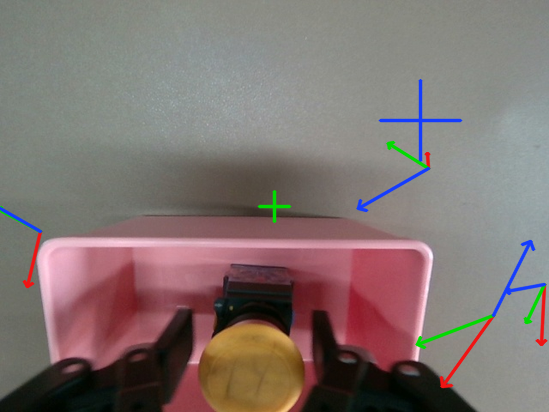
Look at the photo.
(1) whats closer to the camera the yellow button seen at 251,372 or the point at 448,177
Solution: the yellow button seen at 251,372
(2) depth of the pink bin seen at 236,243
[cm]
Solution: around 12.5 cm
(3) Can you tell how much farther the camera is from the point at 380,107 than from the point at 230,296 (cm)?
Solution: around 3.1 cm
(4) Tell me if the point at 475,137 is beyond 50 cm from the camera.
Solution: nope
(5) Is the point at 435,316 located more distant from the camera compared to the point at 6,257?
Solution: yep
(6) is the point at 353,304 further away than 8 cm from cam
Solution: yep
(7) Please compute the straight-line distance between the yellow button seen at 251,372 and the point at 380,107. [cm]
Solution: around 15.0 cm
